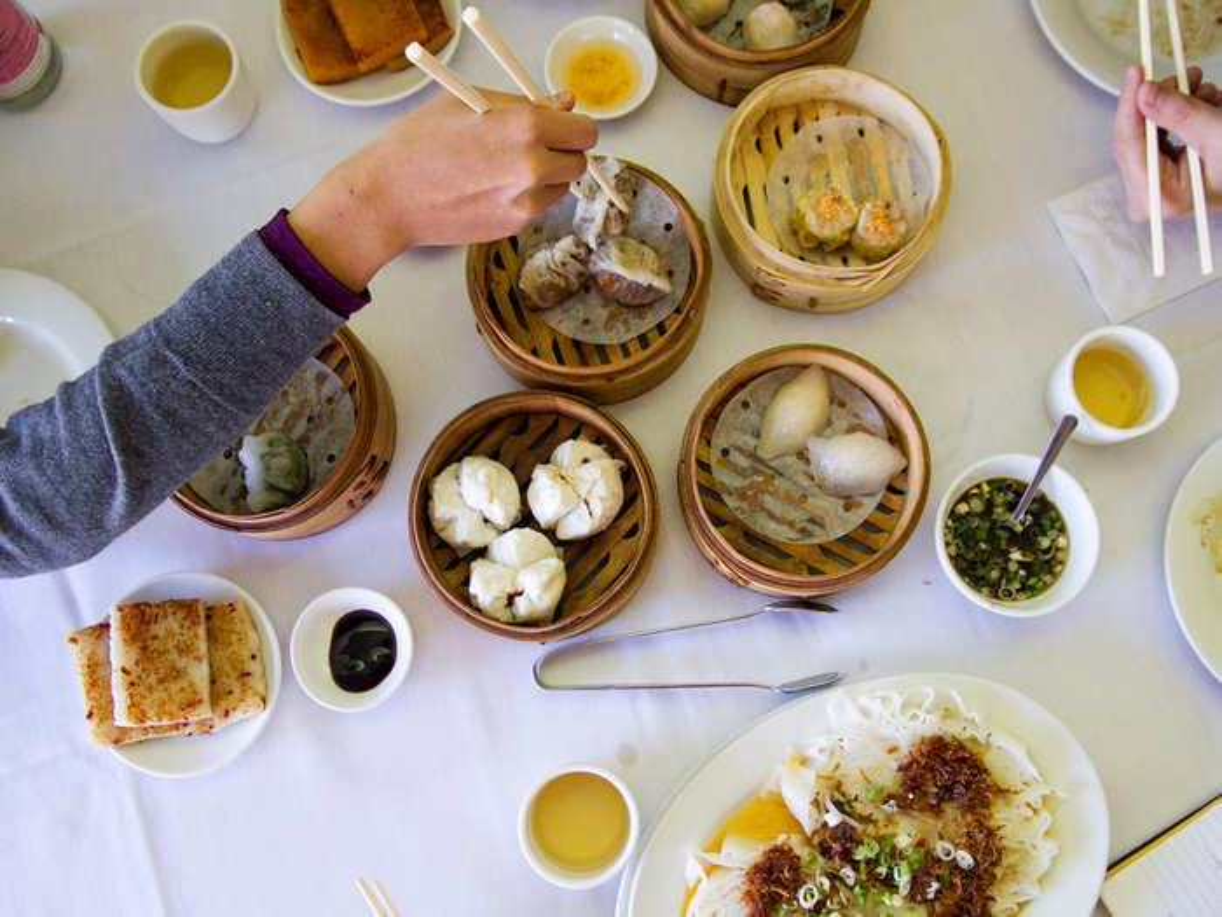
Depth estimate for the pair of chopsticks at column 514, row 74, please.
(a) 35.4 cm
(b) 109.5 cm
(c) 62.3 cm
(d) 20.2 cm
c
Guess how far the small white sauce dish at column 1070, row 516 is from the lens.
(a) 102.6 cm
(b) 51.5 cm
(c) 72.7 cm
c
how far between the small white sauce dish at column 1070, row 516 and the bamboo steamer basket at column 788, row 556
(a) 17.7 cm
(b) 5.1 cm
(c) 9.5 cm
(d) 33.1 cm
a
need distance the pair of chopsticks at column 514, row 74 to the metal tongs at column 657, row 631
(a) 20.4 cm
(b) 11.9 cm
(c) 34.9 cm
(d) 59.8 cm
c
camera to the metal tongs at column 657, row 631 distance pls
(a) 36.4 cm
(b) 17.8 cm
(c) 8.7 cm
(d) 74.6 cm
d
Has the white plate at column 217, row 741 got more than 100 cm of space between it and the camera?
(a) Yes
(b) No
b
